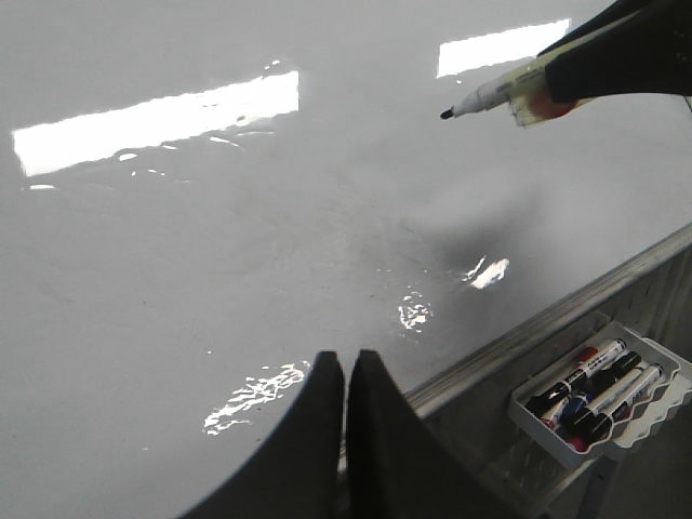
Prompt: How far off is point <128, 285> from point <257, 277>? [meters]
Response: I'd say 0.073 meters.

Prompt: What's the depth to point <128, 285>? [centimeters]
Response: 29.2 centimeters from the camera.

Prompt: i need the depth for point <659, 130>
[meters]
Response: That's 0.577 meters.

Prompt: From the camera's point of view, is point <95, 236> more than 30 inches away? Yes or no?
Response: no

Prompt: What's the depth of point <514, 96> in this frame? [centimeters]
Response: That's 30.3 centimeters.

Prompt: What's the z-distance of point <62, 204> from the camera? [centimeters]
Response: 28.9 centimeters.

